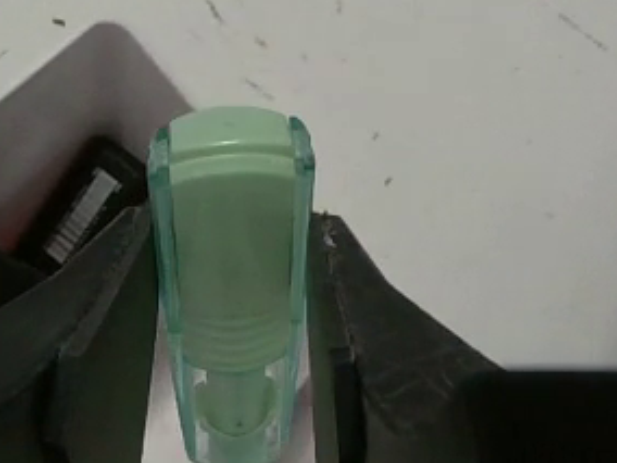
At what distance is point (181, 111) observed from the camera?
226 millimetres

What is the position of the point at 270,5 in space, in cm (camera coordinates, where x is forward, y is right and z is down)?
(39.0, -1.8, -10.5)

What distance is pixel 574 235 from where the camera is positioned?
38.1 cm

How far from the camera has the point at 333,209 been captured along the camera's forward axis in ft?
1.175

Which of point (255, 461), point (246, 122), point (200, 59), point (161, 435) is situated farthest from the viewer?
point (200, 59)

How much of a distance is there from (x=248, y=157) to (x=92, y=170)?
14.3cm

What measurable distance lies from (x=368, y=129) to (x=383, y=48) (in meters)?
0.045

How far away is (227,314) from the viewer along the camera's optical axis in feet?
0.481

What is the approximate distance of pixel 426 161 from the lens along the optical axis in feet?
1.240

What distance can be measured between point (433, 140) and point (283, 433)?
0.230 m

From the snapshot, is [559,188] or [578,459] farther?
[559,188]

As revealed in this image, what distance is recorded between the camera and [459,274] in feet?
1.184

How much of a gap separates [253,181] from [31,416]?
6.5cm

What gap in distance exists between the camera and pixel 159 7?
37.6 centimetres

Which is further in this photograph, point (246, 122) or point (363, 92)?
point (363, 92)

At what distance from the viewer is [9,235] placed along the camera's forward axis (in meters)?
0.254

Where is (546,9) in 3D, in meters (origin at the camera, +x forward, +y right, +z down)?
(0.428, 0.120, -0.112)

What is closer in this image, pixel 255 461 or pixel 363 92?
pixel 255 461

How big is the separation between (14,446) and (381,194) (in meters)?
0.311

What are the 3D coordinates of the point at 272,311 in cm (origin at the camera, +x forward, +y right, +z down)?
(14.8, -0.6, 1.3)

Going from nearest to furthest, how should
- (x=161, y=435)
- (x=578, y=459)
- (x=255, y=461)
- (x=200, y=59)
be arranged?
1. (x=578, y=459)
2. (x=255, y=461)
3. (x=161, y=435)
4. (x=200, y=59)

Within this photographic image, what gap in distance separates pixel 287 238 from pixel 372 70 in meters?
0.265

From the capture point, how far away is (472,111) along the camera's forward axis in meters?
0.394
